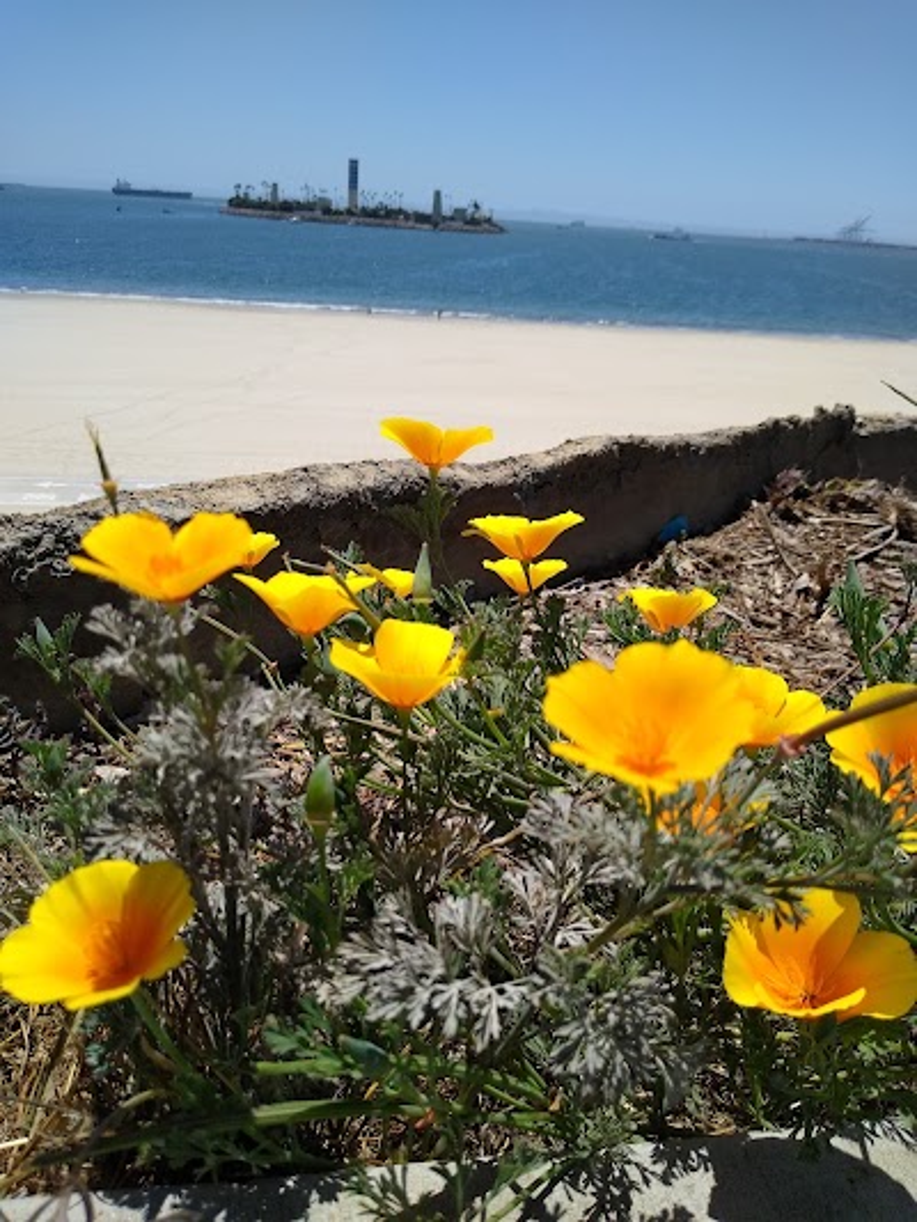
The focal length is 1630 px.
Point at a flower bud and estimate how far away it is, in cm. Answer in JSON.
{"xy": [319, 799], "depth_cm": 55.5}
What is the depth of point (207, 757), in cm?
53.2
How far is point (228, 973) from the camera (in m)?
0.595
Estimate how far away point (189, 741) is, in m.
0.536
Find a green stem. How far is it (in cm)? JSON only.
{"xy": [159, 1030], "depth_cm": 54.7}
